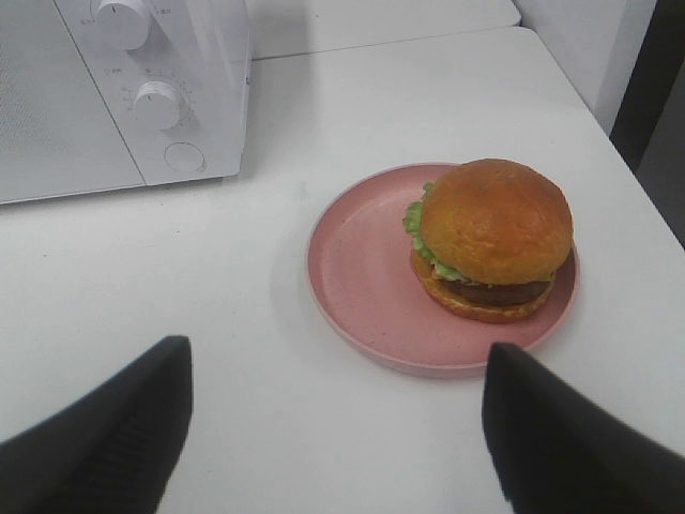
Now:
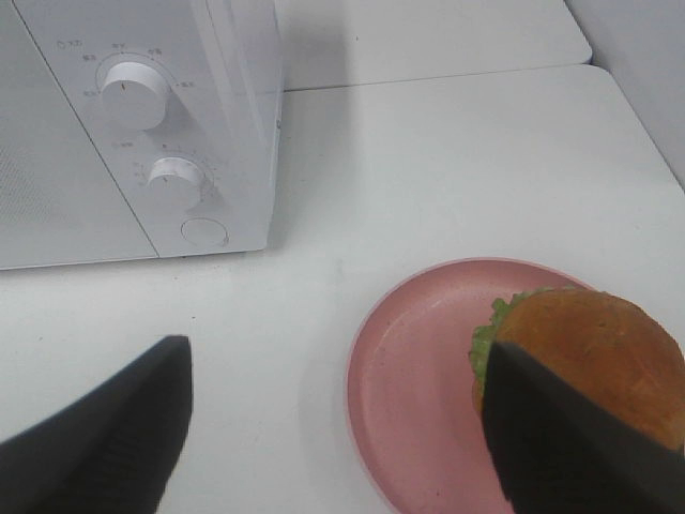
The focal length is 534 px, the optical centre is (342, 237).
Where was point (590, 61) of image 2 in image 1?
[519, 23]
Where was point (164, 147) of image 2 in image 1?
[147, 72]
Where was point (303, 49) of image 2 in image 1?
[269, 26]
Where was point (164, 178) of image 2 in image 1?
[148, 96]
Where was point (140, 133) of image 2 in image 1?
[127, 58]
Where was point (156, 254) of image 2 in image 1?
[144, 182]
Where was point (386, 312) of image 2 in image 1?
[341, 210]
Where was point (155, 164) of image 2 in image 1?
[140, 88]
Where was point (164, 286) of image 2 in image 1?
[151, 212]
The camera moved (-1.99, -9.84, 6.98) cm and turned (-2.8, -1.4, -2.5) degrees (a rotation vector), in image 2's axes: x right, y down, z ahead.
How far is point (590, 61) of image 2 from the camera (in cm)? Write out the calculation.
In image 1: (519, 23)
Lens distortion: small
With the camera's turn undone = (519, 23) rotated by (2.8, 1.4, 2.5) degrees = (548, -1)
Shift in y = -1 - 61 = -62 px
Pixels from centre = -1 - 237 = -238 px
Depth = (focal length · move down - pixels from centre · move ahead) / shift = (534 · (-9.84) - (-238) · 6.98) / (-62) = (-5254.56 - (-1661.24)) / (-62) = -3593.32 / (-62) = 58.0 cm
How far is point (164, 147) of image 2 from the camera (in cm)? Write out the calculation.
In image 1: (147, 72)
Lens distortion: small
With the camera's turn undone = (147, 72) rotated by (2.8, 1.4, 2.5) degrees = (167, 36)
Shift in y = 36 - 147 = -111 px
Pixels from centre = 36 - 237 = -201 px
Depth = (focal length · move down - pixels from centre · move ahead) / shift = (534 · (-9.84) - (-201) · 6.98) / (-111) = (-5254.56 - (-1402.98)) / (-111) = -3851.58 / (-111) = 34.7 cm
